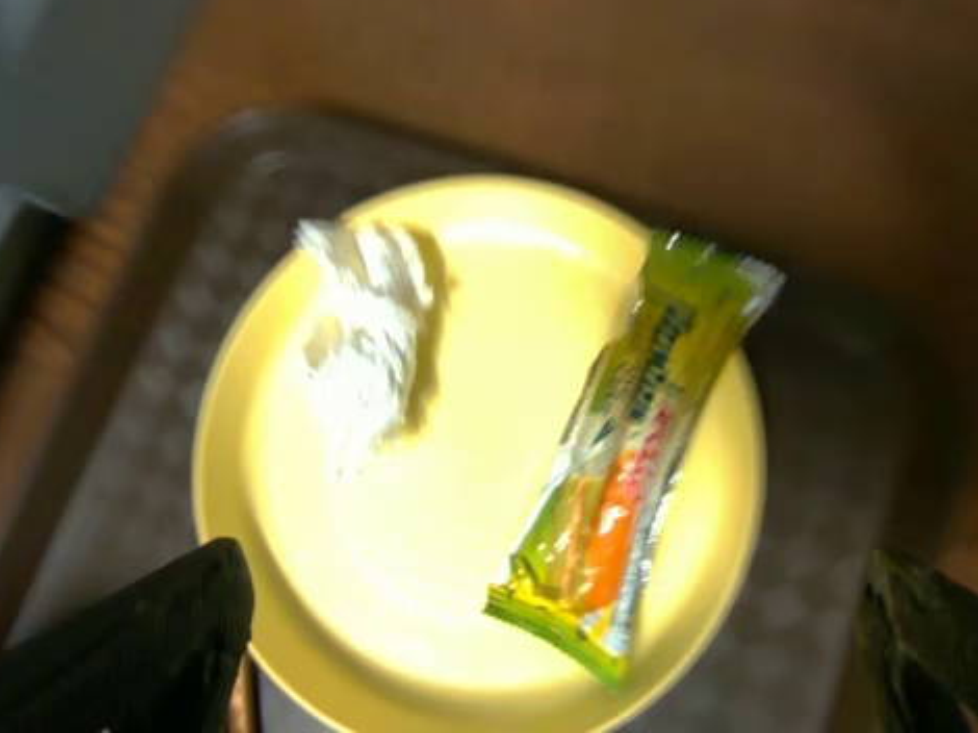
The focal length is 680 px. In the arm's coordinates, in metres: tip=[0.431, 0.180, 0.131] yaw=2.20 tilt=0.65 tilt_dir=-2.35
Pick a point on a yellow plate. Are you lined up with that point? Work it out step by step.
Yellow plate: at (377, 552)
Spot straight below the gripper: (592, 550)
Offset right in the image ≈ -0.075 m
Offset up in the image ≈ -0.003 m
Image right, in the arm's axes = (cos(yaw), sin(yaw)) = (cos(2.20), sin(2.20)) = (-0.589, 0.808)
Image up, in the arm's axes = (-sin(yaw), cos(yaw)) = (-0.808, -0.589)
Move = offset right * image right + offset up * image up = -0.075 * (-0.589, 0.808) + (-0.003) * (-0.808, -0.589) = (0.047, -0.059) m
Goal = tip + move = (0.431, 0.180) + (0.047, -0.059) = (0.478, 0.121) m
Length of the move = sqrt(0.047^2 + (-0.059)^2) = 0.075 m
Lined up (within 0.02 m)? 0.075 >= 0.02, so no
